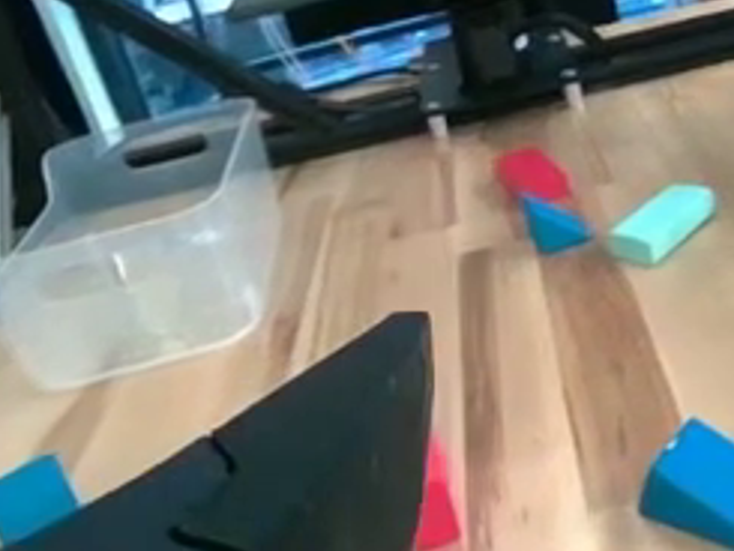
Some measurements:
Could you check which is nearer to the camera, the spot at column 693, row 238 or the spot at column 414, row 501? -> spot at column 414, row 501
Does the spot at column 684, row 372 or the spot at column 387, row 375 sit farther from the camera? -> spot at column 684, row 372
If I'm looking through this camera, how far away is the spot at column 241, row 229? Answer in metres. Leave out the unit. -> 0.556
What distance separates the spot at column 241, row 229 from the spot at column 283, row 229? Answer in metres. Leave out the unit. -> 0.120
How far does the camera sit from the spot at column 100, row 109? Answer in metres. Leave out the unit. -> 3.964
